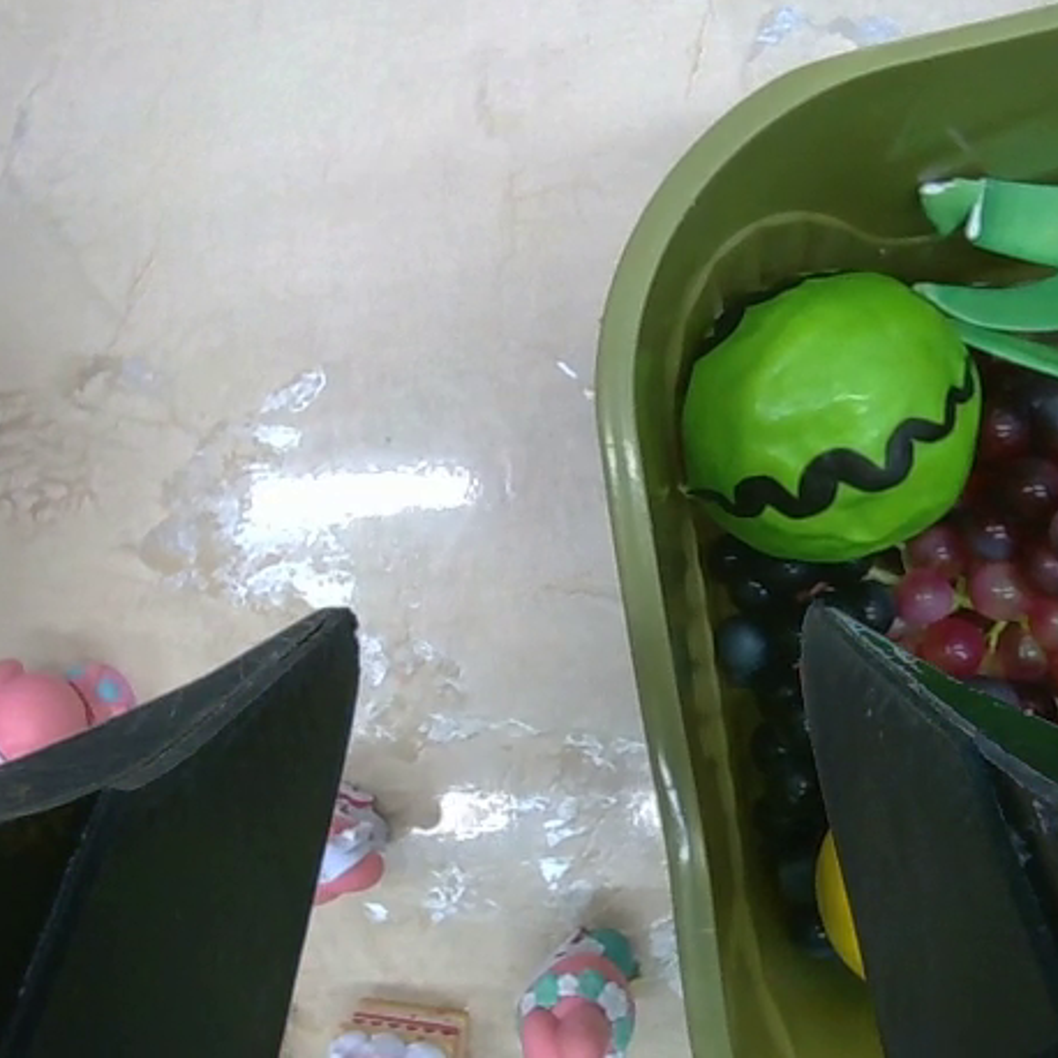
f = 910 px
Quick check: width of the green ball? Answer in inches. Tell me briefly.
The real width of the green ball is roughly 3.0 in.
